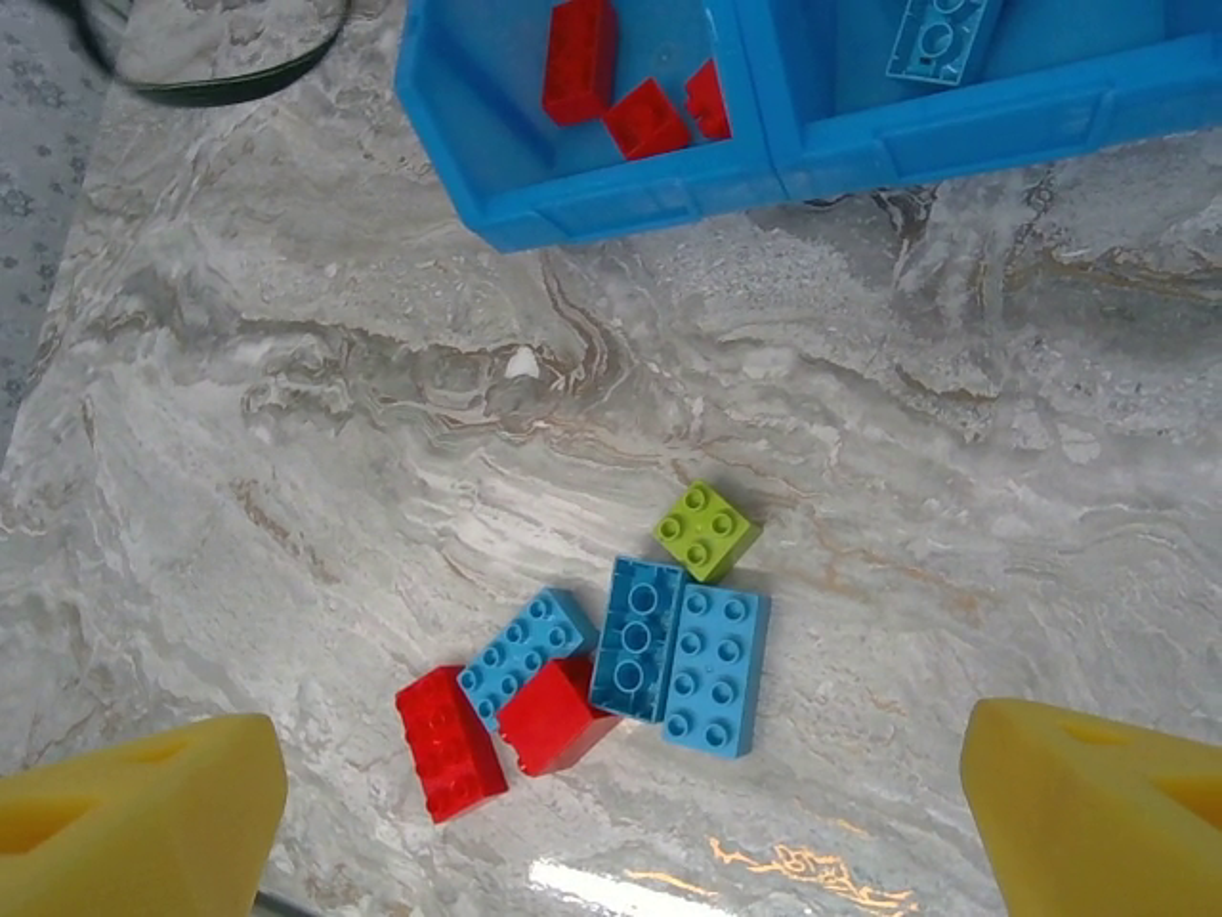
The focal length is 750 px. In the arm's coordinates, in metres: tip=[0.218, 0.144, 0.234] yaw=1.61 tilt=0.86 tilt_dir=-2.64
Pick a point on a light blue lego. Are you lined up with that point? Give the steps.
Light blue lego: at (722, 621)
Going straight down, the gripper lands at: (892, 705)
Error right in the image ≈ -0.058 m
Error up in the image ≈ 0.033 m
Image right, in the arm's axes = (cos(yaw), sin(yaw)) = (cos(1.61), sin(1.61)) = (-0.039, 0.999)
Image up, in the arm's axes = (-sin(yaw), cos(yaw)) = (-0.999, -0.039)
Move = error right × image right + error up × image up = -0.058 × (-0.039, 0.999) + 0.033 × (-0.999, -0.039) = (-0.031, -0.059) m
New position = tip + move = (0.218, 0.144) + (-0.031, -0.059) = (0.187, 0.085) m
Length of the move = √((-0.031)² + (-0.059)²) = 0.067 m
Lined up (within 0.02 m)? 0.067 ≥ 0.02, so no
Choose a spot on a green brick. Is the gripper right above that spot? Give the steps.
Green brick: at (707, 533)
Going straight down, the gripper lands at: (892, 705)
Error right in the image ≈ -0.061 m
Error up in the image ≈ 0.069 m
Image right, in the arm's axes = (cos(yaw), sin(yaw)) = (cos(1.61), sin(1.61)) = (-0.039, 0.999)
Image up, in the arm's axes = (-sin(yaw), cos(yaw)) = (-0.999, -0.039)
Move = error right × image right + error up × image up = -0.061 × (-0.039, 0.999) + 0.069 × (-0.999, -0.039) = (-0.067, -0.064) m
New position = tip + move = (0.218, 0.144) + (-0.067, -0.064) = (0.151, 0.080) m
Length of the move = √((-0.067)² + (-0.064)²) = 0.093 m
Lined up (within 0.02 m)? 0.093 ≥ 0.02, so no
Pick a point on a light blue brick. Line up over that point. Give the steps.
Light blue brick: at (631, 679)
Going straight down, the gripper lands at: (892, 705)
Error right in the image ≈ -0.101 m
Error up in the image ≈ 0.013 m
Image right, in the arm's axes = (cos(yaw), sin(yaw)) = (cos(1.61), sin(1.61)) = (-0.039, 0.999)
Image up, in the arm's axes = (-sin(yaw), cos(yaw)) = (-0.999, -0.039)
Move = error right × image right + error up × image up = -0.101 × (-0.039, 0.999) + 0.013 × (-0.999, -0.039) = (-0.009, -0.101) m
New position = tip + move = (0.218, 0.144) + (-0.009, -0.101) = (0.209, 0.043) m
Length of the move = √((-0.009)² + (-0.101)²) = 0.101 m
Already lined up (within 0.02 m)? 0.101 ≥ 0.02, so no
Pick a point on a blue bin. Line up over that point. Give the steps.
Blue bin: at (1079, 75)
Going straight down, the gripper lands at: (892, 705)
Error right in the image ≈ 0.095 m
Error up in the image ≈ 0.199 m
Image right, in the arm's axes = (cos(yaw), sin(yaw)) = (cos(1.61), sin(1.61)) = (-0.039, 0.999)
Image up, in the arm's axes = (-sin(yaw), cos(yaw)) = (-0.999, -0.039)
Move = error right × image right + error up × image up = 0.095 × (-0.039, 0.999) + 0.199 × (-0.999, -0.039) = (-0.203, 0.087) m
New position = tip + move = (0.218, 0.144) + (-0.203, 0.087) = (0.015, 0.231) m
Length of the move = √((-0.203)² + 0.087²) = 0.221 m
Already lined up (within 0.02 m)? 0.221 ≥ 0.02, so no
